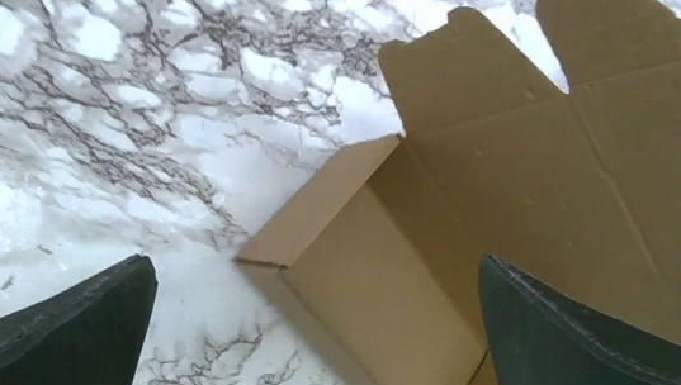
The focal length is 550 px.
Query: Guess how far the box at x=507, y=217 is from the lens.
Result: 26.7 cm.
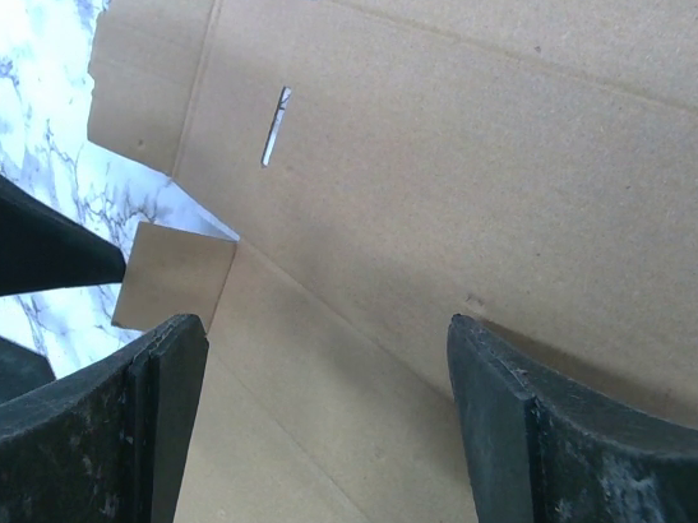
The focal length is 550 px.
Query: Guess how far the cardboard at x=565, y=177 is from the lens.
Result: 13.4 cm.
